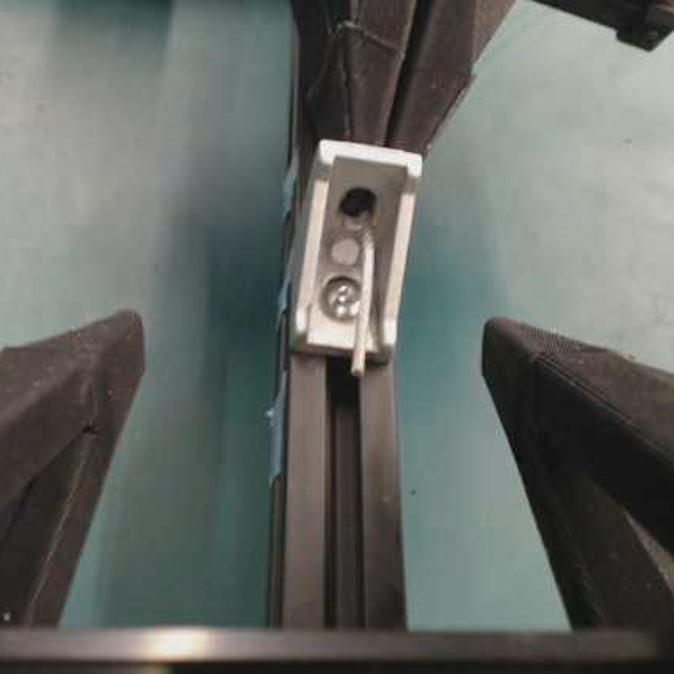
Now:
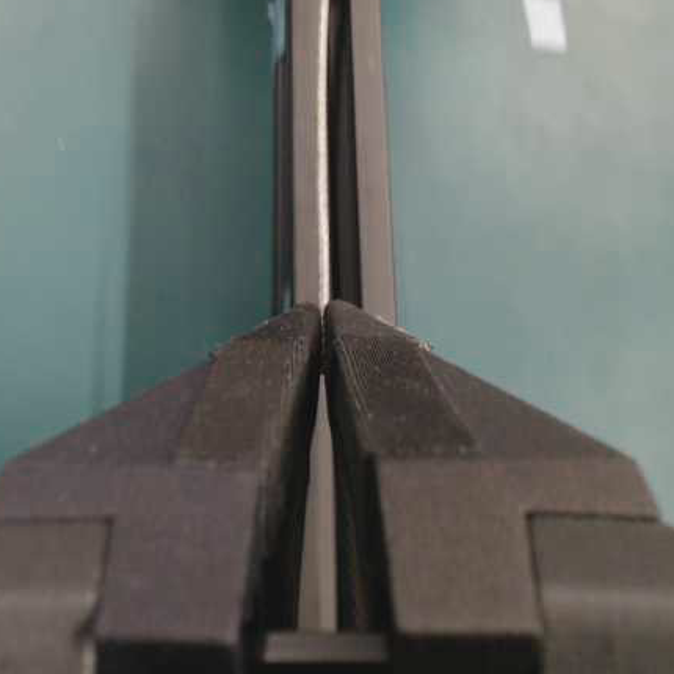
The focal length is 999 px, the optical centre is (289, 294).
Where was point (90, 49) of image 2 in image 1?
hidden
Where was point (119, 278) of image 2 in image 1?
out of view
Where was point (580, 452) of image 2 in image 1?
on the gripper
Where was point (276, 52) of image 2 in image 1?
[274, 476]
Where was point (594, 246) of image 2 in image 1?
out of view
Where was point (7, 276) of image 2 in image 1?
out of view
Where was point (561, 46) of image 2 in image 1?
hidden
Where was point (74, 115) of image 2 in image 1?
hidden
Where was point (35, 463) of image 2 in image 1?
on the gripper
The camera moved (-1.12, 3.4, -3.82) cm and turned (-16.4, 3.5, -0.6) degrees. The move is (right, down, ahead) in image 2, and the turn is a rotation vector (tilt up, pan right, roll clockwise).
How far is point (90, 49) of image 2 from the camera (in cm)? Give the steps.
In image 1: hidden, so can't triangulate
Estimated depth ≈ 24.0 cm
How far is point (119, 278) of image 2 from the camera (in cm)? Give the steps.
In image 1: out of view, so can't triangulate
Estimated depth ≈ 21.6 cm
